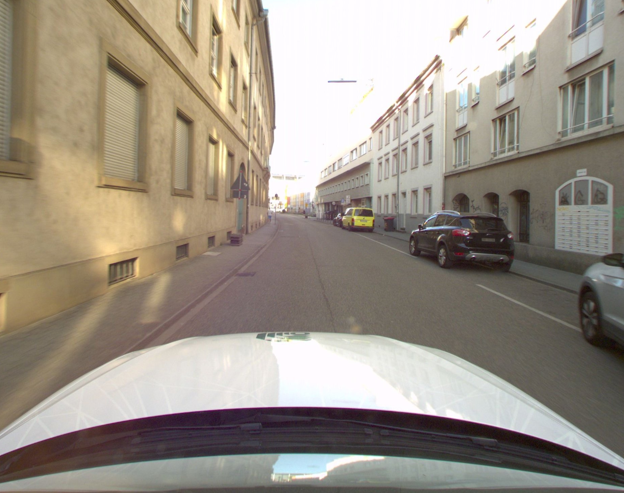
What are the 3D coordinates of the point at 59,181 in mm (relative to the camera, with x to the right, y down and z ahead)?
(-3494, -873, 4108)

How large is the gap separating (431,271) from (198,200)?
7.11 metres

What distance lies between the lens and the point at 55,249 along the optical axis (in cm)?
417

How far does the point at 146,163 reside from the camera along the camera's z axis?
20.9ft

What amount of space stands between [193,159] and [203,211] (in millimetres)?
1900

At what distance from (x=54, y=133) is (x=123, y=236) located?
2.25 m

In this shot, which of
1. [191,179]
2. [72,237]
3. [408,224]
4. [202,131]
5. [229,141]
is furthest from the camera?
[408,224]

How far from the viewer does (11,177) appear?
3.40 meters

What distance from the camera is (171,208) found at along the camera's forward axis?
25.8 feet

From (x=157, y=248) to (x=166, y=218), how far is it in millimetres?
824

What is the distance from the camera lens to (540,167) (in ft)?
35.3

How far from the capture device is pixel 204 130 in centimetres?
1015

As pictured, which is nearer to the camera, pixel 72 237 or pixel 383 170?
pixel 72 237

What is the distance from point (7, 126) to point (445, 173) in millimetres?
17609

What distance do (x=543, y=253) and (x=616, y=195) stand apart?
283 centimetres

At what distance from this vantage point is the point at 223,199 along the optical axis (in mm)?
13184

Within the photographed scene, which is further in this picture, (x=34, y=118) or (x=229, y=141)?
(x=229, y=141)

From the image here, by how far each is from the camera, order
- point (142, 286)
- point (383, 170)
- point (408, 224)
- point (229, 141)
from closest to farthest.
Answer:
point (142, 286) < point (229, 141) < point (408, 224) < point (383, 170)

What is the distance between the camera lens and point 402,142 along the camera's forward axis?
2441 cm

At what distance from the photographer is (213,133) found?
439 inches

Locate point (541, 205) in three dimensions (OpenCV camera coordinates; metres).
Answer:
(6.99, -1.30, 10.83)

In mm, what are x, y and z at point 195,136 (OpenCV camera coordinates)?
(-3541, -3253, 9243)

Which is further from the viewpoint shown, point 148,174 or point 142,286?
point 148,174
